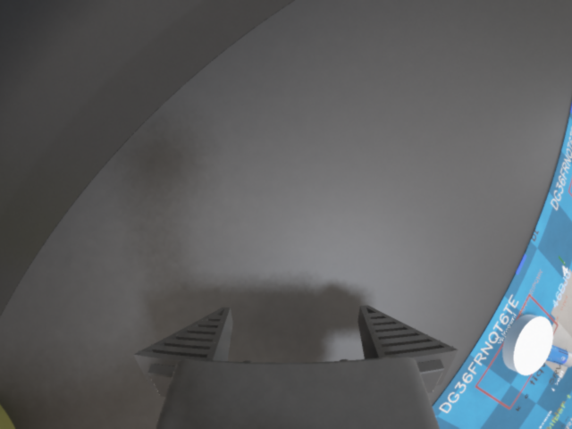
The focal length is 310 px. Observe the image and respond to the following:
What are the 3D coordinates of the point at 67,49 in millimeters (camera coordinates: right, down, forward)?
(-198, -148, 205)

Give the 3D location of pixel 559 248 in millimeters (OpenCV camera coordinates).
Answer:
(241, 30, 199)

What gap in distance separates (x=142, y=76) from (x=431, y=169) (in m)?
0.329

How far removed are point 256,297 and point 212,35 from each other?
348 millimetres

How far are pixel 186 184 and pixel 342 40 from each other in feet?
0.526

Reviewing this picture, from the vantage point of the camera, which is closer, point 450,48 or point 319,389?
point 319,389

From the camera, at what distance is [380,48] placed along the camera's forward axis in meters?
0.215

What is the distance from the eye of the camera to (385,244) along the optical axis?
0.196m

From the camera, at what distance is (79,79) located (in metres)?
0.245

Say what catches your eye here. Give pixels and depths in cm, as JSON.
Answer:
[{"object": "cap", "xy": [527, 344], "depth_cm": 17.4}, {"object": "battery", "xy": [561, 357], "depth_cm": 17.3}]

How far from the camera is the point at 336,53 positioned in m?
0.212

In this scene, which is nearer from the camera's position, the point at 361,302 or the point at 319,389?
the point at 319,389

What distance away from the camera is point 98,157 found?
14.32 inches

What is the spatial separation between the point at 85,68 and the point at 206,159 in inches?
7.35

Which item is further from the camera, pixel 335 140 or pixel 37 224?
pixel 37 224

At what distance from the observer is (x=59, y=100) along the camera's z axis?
240 millimetres

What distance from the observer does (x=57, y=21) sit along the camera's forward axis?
6.84 inches

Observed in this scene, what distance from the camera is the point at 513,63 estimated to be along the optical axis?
22.1 centimetres
